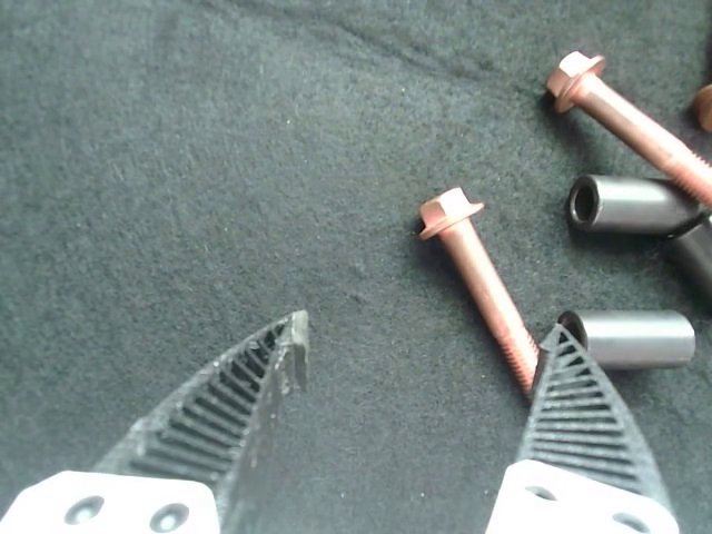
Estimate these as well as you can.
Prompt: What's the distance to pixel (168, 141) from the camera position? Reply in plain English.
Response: 15.9 centimeters.

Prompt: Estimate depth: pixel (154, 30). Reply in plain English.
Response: I'd estimate 16.6 centimeters.

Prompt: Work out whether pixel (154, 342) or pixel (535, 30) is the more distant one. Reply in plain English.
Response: The more distant is pixel (535, 30).

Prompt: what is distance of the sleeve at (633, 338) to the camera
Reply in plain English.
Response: 14.7 centimeters or so.

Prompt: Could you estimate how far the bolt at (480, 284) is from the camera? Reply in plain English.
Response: That's 15.1 centimeters.

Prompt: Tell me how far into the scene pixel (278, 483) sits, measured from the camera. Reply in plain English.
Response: Around 14.3 centimeters.

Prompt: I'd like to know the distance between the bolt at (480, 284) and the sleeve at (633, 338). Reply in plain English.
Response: Somewhere around 4.6 centimeters.

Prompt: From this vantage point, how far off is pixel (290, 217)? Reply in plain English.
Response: Its depth is about 15.9 centimeters.

